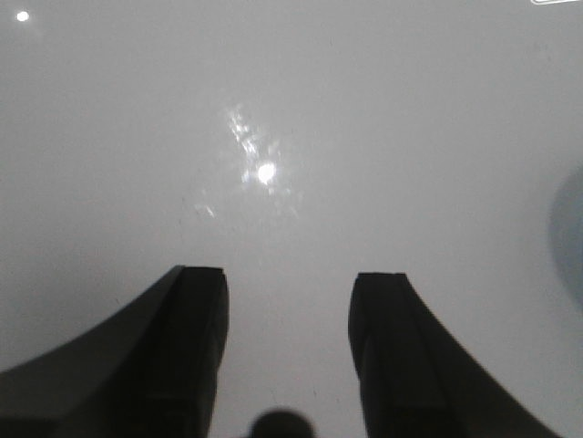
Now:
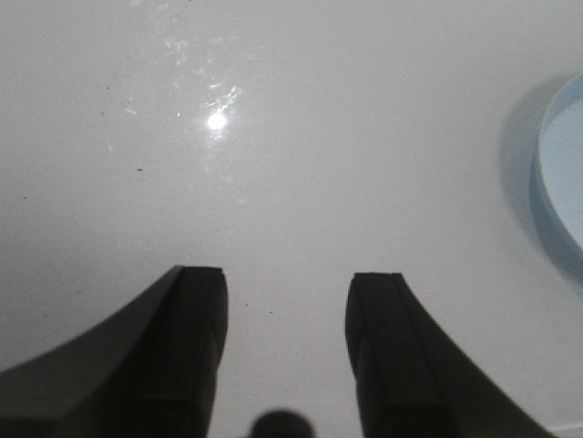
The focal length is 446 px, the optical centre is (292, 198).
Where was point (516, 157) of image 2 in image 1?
[565, 234]
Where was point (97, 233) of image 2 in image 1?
hidden
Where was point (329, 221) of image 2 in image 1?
hidden
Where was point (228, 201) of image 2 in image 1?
[290, 294]
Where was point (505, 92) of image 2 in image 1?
[546, 169]
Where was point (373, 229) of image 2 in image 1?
hidden
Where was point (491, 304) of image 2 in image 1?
[554, 386]
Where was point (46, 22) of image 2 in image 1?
[124, 141]
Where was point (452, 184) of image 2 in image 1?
[503, 265]
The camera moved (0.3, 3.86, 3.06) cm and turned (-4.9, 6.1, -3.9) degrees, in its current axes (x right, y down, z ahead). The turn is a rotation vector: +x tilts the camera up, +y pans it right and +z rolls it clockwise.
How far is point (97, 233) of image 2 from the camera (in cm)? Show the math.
Match in image 1: hidden, so can't triangulate
Depth by eye ≈ 28.6 cm
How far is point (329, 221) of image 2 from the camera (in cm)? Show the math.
Match in image 1: hidden, so can't triangulate
Depth by eye ≈ 29.8 cm
